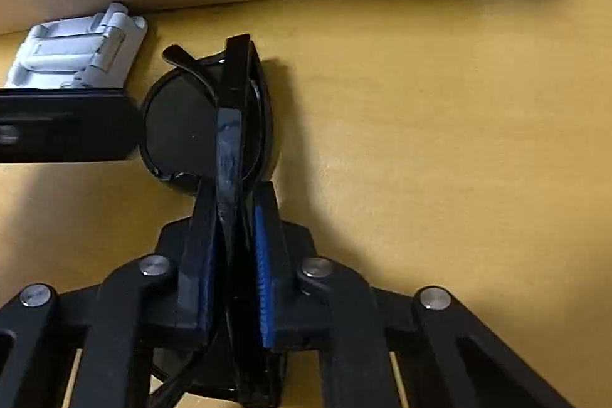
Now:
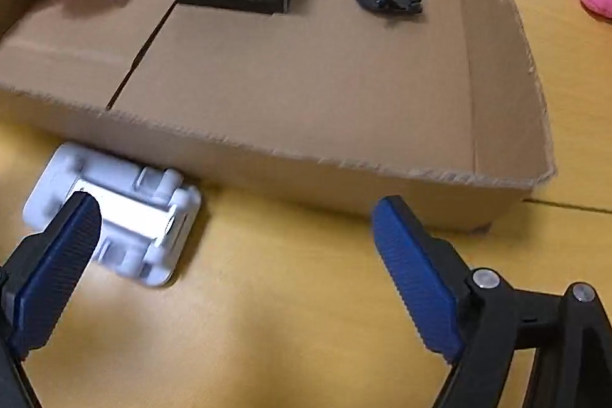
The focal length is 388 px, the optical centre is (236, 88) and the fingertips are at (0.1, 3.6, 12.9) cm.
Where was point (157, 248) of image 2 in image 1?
[91, 67]
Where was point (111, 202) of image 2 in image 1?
[59, 45]
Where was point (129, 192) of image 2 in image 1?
[78, 34]
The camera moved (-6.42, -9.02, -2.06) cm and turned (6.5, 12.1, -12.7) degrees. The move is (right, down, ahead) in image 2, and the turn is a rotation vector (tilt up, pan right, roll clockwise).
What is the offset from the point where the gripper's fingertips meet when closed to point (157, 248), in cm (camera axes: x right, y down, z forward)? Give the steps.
In image 1: (91, 67)
Lens distortion: too large to triangulate
Depth: about 18.1 cm
Right of the camera: about -3.9 cm
Down from the camera: about 8.1 cm
Offset = (right, down, depth) - fingertips = (-3.9, 8.1, 18.1) - (0.1, 3.6, 12.9) = (-4.0, 4.5, 5.2) cm
Between the fingers? no
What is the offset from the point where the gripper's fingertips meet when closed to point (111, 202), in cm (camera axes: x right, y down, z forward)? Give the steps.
In image 1: (59, 45)
Lens distortion: too large to triangulate
Depth: about 20.0 cm
Right of the camera: about -6.9 cm
Down from the camera: about 6.3 cm
Offset = (right, down, depth) - fingertips = (-6.9, 6.3, 20.0) - (0.1, 3.6, 12.9) = (-7.0, 2.7, 7.1) cm
Between the fingers? no
